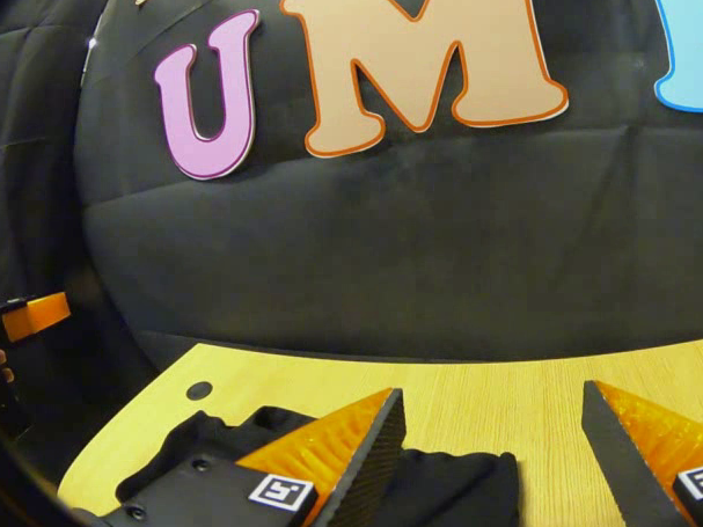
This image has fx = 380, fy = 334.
Guess how far the wooden table seen at [535, 403] is from the lens. (Unit: mm) Digits only.

364

Guess how far the black cloth wall seen at [502, 240] is from the lens. (Unit: mm) Digits only.

457

Guess how far pixel [256, 226] is from the lens. (Unit: mm) Digits only.

617

Guess how far pixel [181, 199] is from the lens. (Unit: mm) Digits only.

665

Guess how far pixel [679, 263] is from the lens. (Unit: mm) Digits only.

356

